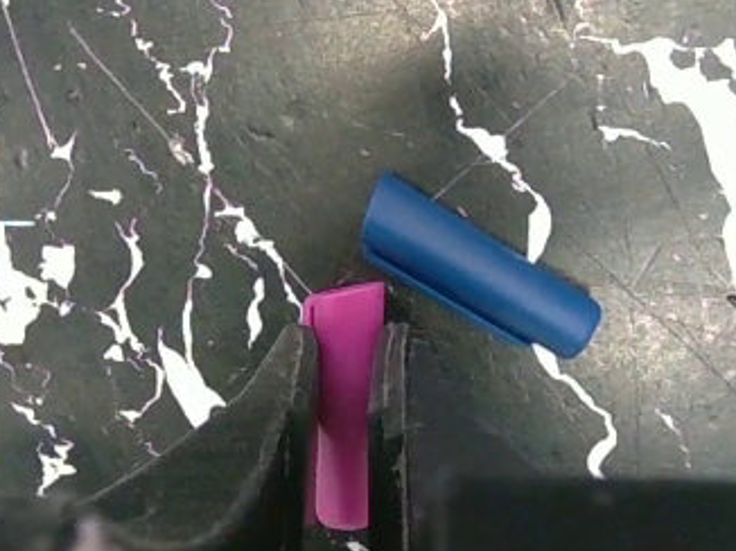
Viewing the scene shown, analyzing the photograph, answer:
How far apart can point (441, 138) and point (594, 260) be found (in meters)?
0.033

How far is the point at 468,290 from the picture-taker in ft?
0.463

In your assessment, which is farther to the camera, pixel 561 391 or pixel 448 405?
pixel 561 391

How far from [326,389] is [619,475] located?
5.4 cm

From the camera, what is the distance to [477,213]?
0.148 m

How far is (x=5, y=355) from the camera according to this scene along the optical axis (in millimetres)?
162

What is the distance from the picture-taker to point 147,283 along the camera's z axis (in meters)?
0.156

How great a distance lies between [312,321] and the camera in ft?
0.492

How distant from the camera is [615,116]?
0.142m

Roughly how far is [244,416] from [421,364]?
29 millimetres

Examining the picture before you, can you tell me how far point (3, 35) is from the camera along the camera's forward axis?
15.0 cm

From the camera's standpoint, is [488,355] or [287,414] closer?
[287,414]

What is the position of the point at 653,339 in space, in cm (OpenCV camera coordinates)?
(4.9, 1.1, 14.9)

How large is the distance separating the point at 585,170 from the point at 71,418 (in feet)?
0.331

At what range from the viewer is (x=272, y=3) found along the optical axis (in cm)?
14.4

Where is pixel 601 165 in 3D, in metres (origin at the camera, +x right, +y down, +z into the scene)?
(0.039, -0.018, 0.144)

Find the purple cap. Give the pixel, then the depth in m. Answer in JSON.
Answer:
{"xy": [339, 441], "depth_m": 0.146}
